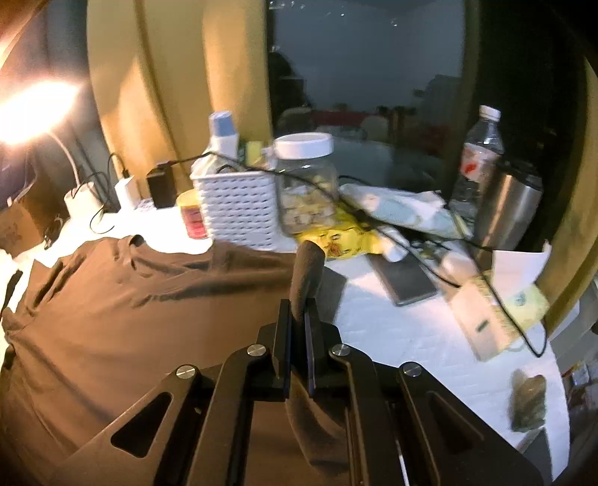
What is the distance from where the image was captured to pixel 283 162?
23.4cm

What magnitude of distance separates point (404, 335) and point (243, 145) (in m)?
0.29

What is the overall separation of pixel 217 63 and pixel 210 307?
0.955 feet

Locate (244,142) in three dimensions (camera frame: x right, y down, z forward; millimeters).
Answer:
(-68, -134, 279)

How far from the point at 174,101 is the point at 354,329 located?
396mm

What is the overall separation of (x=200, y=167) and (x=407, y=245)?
0.27 metres

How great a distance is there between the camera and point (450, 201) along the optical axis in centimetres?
33.3

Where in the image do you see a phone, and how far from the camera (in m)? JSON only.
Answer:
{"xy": [406, 278], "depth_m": 0.252}

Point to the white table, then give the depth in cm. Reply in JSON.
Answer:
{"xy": [404, 329], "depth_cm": 20.7}

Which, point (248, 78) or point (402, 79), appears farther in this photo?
point (402, 79)

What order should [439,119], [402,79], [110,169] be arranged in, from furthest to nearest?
[439,119] → [402,79] → [110,169]

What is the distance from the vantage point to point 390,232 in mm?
262

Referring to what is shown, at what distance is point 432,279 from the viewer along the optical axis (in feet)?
0.82

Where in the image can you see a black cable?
(429, 268)

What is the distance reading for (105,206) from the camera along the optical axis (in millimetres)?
386

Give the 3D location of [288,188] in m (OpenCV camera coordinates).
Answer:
(-0.008, -0.062, 0.254)

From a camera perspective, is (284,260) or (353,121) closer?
(284,260)

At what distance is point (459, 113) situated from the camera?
1.457 ft

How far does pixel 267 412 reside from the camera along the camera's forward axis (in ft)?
0.46

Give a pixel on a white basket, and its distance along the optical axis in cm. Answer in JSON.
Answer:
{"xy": [239, 210], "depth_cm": 26.2}

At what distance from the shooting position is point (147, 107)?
0.25 metres
